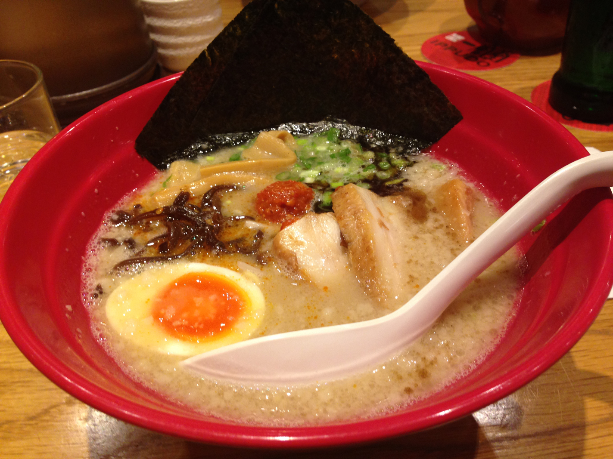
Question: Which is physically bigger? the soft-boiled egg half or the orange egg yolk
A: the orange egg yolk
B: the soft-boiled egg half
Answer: B: the soft-boiled egg half

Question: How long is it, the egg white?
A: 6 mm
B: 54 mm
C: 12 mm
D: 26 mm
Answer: B: 54 mm

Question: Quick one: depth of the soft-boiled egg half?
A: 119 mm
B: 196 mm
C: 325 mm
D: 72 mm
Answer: B: 196 mm

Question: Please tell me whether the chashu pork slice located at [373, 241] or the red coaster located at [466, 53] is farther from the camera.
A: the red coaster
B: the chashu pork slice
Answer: A: the red coaster

